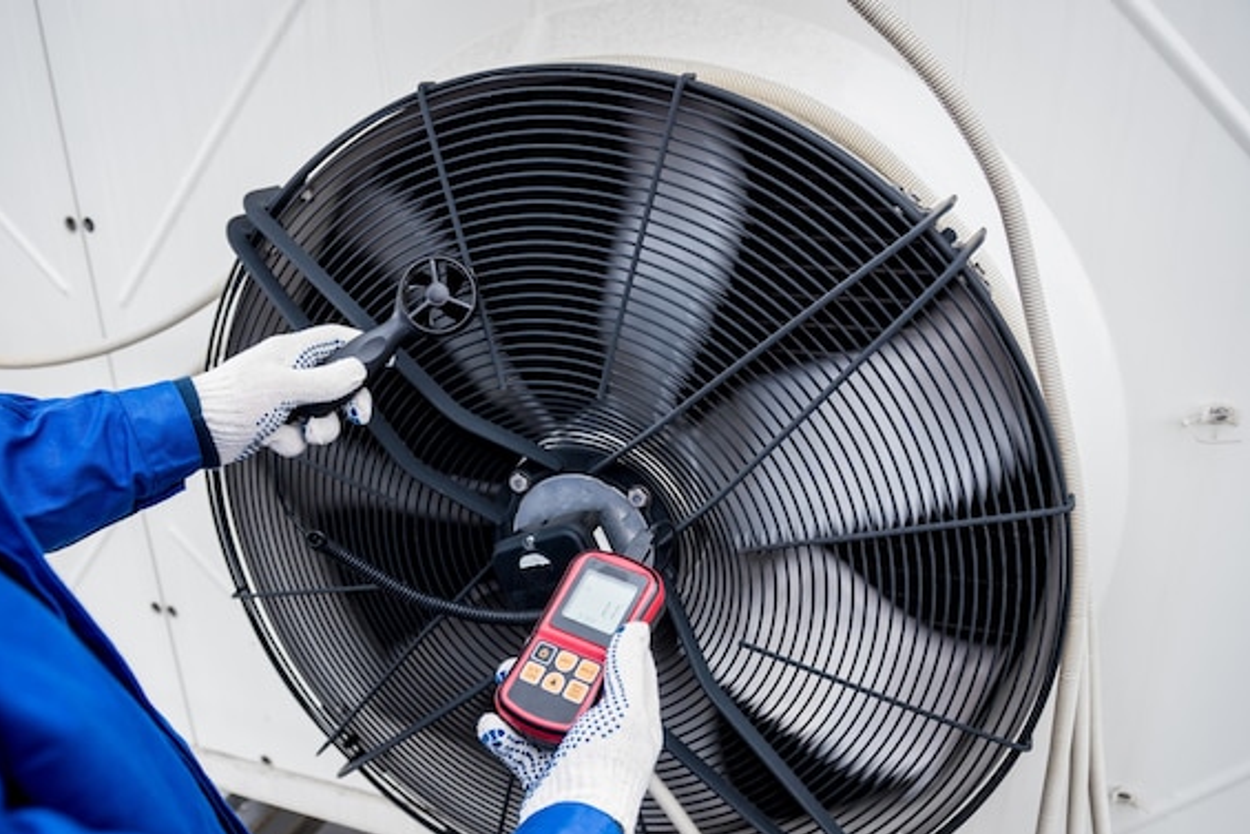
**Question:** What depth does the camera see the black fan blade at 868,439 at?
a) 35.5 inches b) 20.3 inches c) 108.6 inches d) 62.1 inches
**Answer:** a) 35.5 inches

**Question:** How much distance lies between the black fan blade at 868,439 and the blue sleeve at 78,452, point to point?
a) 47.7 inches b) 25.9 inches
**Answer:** b) 25.9 inches

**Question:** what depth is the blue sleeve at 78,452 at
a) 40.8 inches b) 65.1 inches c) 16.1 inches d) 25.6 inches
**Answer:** a) 40.8 inches

